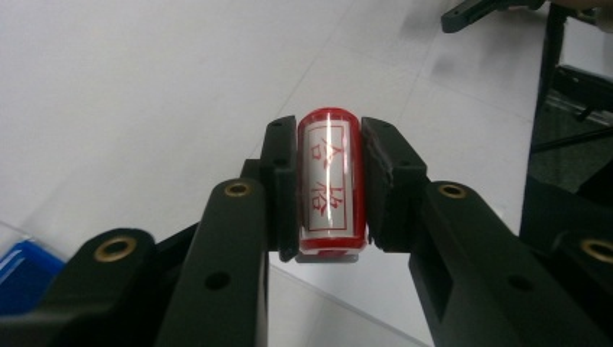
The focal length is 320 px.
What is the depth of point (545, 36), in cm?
33.9
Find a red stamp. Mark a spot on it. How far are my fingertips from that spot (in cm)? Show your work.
Where the fingertips would meet: pixel (320, 160), depth ≈ 10.8 cm
Red stamp: pixel (330, 180), depth ≈ 10.1 cm
Forward = object depth − fingertip depth = 10.1 − 10.8 = -0.7 cm
Right of the fingertips ≈ 0.3 cm
Down from the fingertips ≈ 0.7 cm
Straight-line distance = √(forward² + right² + down²) = √((-0.7)² + 0.3² + 0.7²) = 1.0 cm
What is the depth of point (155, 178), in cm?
22.3
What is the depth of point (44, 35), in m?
0.278
